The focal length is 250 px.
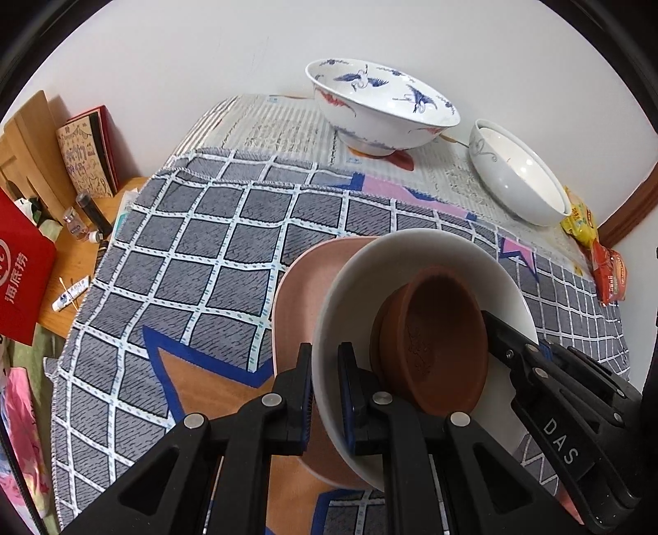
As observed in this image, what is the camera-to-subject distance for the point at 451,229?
0.205 m

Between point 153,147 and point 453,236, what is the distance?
0.546m

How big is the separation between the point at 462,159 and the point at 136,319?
43.1 centimetres

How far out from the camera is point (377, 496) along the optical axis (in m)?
0.123

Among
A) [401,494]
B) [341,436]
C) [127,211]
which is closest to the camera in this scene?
[401,494]

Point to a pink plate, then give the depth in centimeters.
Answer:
[304, 280], 13.3 centimeters

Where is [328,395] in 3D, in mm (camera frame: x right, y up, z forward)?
(1, -39, 85)

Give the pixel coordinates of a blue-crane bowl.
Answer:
[383,107]

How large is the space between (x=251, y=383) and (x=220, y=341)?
0.030 m

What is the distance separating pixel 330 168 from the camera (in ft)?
0.754

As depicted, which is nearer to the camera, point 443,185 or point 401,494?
point 401,494

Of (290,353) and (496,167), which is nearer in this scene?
(290,353)

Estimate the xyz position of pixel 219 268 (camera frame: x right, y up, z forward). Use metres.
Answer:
(-0.072, 0.012, 0.163)

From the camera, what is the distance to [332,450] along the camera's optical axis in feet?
0.345

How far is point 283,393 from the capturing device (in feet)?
0.266

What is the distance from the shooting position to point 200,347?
13.1 cm

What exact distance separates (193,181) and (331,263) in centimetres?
16.3

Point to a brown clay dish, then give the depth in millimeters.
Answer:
(432,342), 125 millimeters

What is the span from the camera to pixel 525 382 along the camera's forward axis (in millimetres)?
78

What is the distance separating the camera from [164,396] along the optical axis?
115mm

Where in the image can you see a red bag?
(21, 264)

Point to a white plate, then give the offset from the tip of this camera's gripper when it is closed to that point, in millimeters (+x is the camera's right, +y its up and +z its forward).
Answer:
(358, 288), offset (15, 34, -17)
